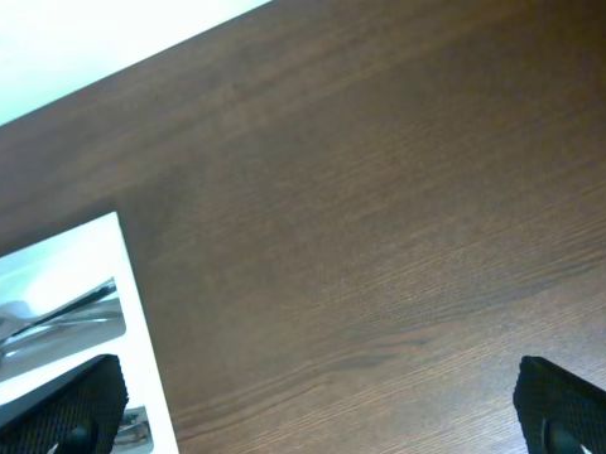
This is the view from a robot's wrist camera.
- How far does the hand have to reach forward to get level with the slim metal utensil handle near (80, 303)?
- 27.1cm more.
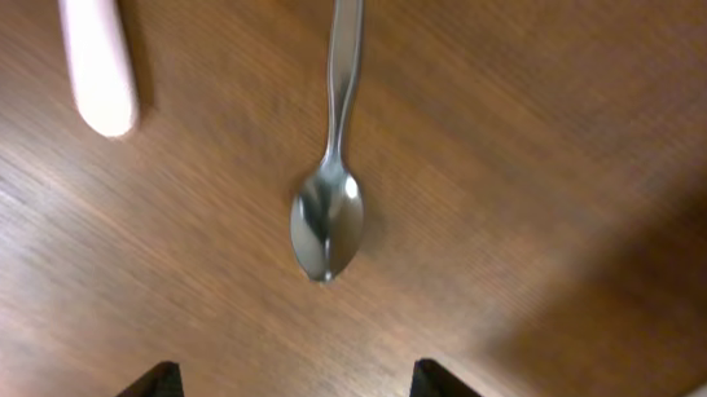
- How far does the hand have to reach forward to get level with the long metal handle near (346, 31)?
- 8.5cm more.
